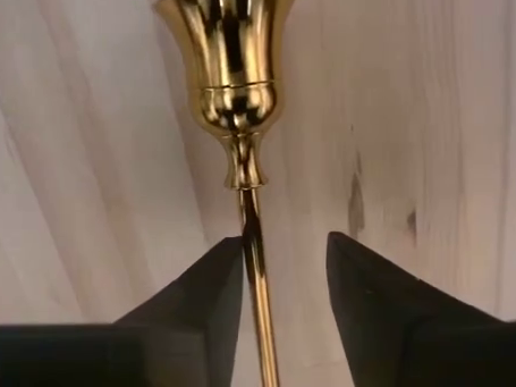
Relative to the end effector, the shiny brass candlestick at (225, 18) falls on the left.
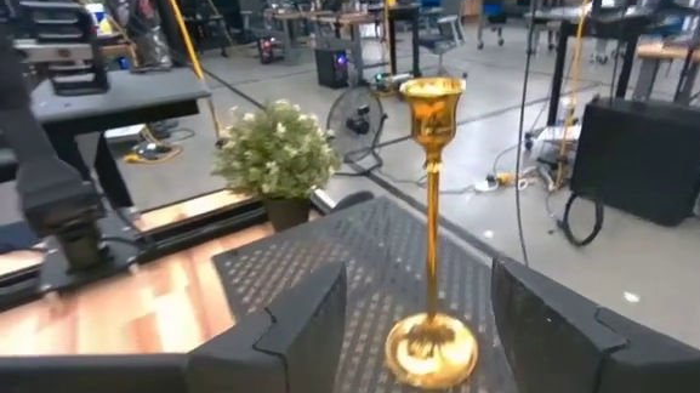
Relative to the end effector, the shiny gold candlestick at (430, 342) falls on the right.
